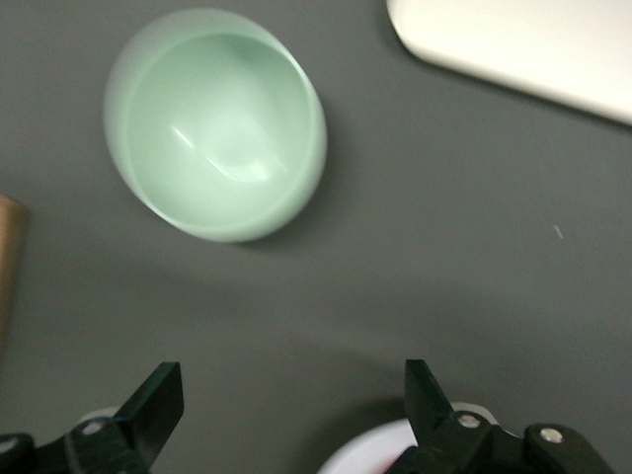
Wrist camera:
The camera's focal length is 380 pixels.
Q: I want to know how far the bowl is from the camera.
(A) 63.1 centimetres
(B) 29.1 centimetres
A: (B)
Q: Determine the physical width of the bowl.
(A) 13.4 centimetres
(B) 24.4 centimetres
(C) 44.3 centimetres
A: (A)
